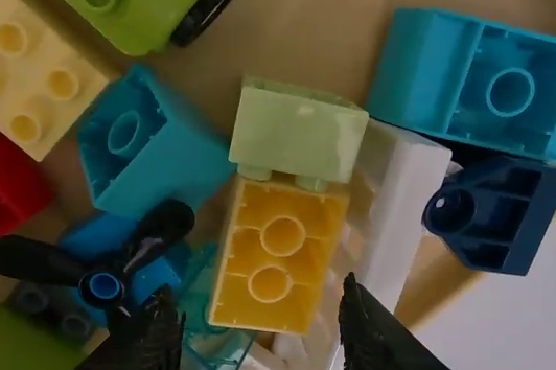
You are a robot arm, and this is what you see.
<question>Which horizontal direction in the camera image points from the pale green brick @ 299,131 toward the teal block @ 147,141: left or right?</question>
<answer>left</answer>
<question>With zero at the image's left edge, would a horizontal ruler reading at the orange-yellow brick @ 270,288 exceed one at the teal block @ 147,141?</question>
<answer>yes</answer>
